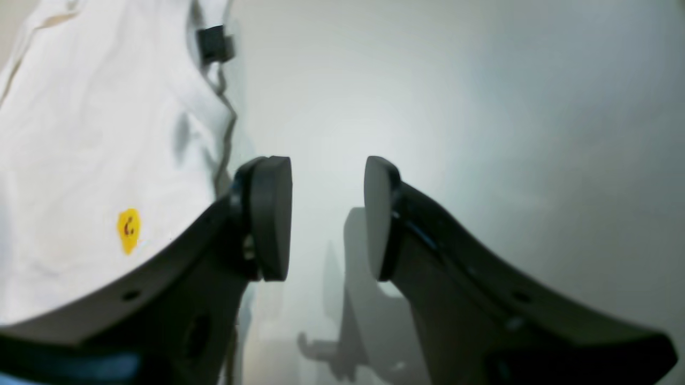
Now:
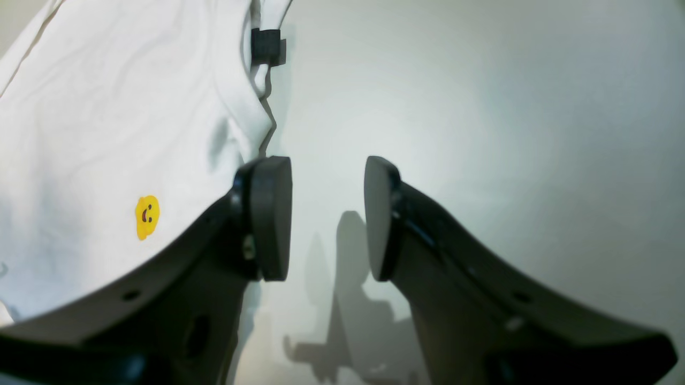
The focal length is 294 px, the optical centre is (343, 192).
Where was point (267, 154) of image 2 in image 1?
[231, 147]
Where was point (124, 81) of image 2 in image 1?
[88, 101]
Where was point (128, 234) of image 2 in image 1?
[111, 249]
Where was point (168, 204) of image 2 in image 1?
[147, 214]
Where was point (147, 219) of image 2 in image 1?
[129, 232]
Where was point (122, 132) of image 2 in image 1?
[92, 150]
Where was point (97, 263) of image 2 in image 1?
[84, 282]
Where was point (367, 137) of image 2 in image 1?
[322, 113]
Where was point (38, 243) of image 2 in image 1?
[27, 273]
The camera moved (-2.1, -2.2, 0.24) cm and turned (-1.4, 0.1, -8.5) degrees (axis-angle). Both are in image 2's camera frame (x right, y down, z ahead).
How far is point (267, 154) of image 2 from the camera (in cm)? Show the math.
Match in image 1: (231, 147)
Lens distortion: small
Corrected for the turn = (231, 147) rotated by (1.4, -0.1, 8.5) degrees = (238, 123)
Disparity in y = 123 - 154 = -31 px
Pixels from centre = 123 - 192 = -69 px
Depth = (focal length * move down - pixels from centre * move ahead) / disparity = (294 * (-2.2) - (-69) * 0.24) / (-31) = (-646.8 - (-16.56)) / (-31) = -630.24 / (-31) = 20.3 cm
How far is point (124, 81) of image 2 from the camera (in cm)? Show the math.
Match in image 1: (88, 101)
Lens distortion: small
Corrected for the turn = (88, 101) rotated by (1.4, -0.1, 8.5) degrees = (102, 56)
Disparity in y = 56 - 81 = -25 px
Pixels from centre = 56 - 192 = -136 px
Depth = (focal length * move down - pixels from centre * move ahead) / disparity = (294 * (-2.2) - (-136) * 0.24) / (-25) = (-646.8 - (-32.64)) / (-25) = -614.16 / (-25) = 24.6 cm
